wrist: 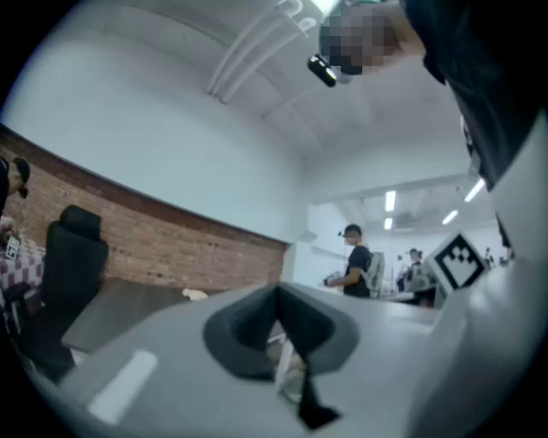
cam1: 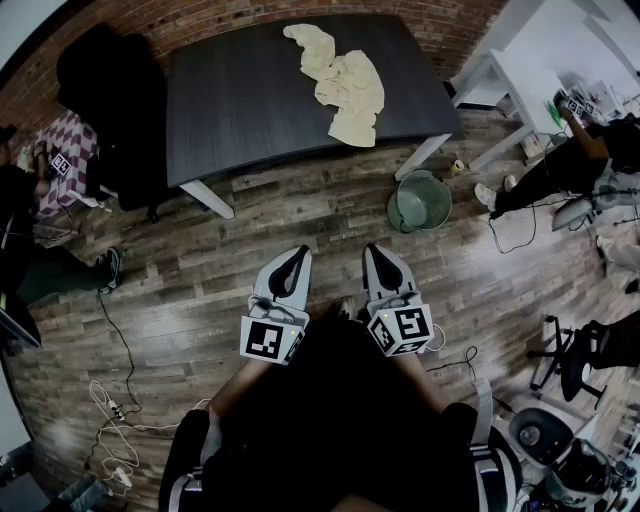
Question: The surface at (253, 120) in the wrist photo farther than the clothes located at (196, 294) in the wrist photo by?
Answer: 68.2 centimetres

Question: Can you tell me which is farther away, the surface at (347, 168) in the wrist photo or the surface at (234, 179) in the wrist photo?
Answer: the surface at (347, 168) in the wrist photo

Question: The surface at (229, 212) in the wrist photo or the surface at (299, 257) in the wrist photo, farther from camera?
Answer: the surface at (299, 257) in the wrist photo

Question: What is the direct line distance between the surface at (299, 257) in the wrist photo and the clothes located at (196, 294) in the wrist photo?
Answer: 137.8 centimetres

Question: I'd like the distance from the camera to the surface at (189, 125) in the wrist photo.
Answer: 89.7 centimetres

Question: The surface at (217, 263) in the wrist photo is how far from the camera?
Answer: 114.1 centimetres

